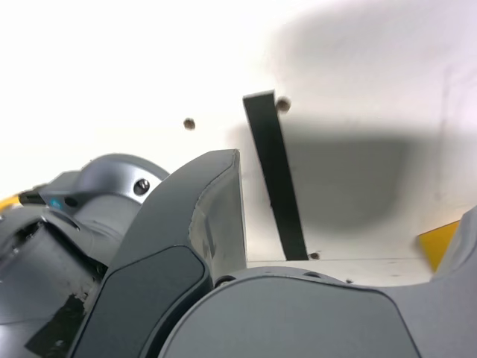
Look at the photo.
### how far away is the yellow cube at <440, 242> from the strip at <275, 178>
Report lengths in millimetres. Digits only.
128

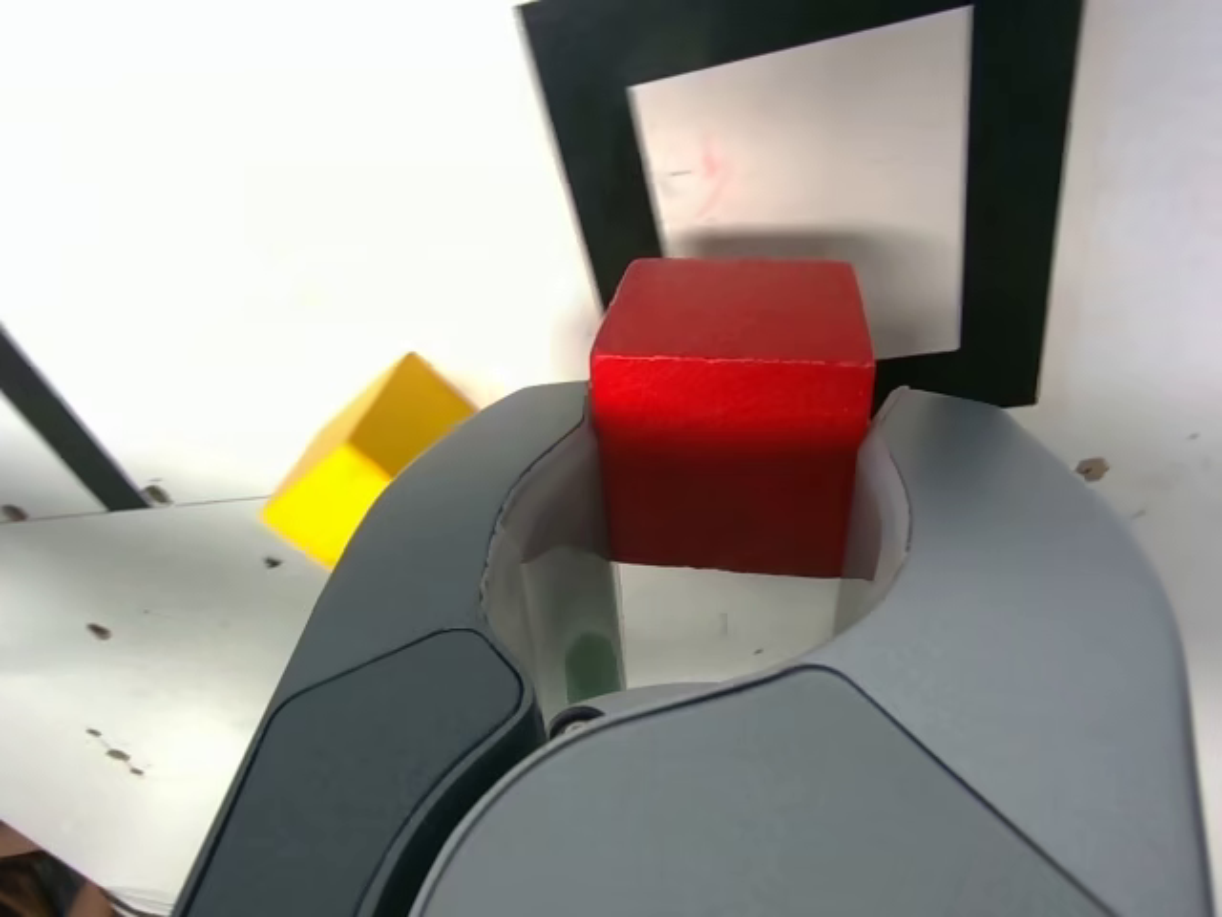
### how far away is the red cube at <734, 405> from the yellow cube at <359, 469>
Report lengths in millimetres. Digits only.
95

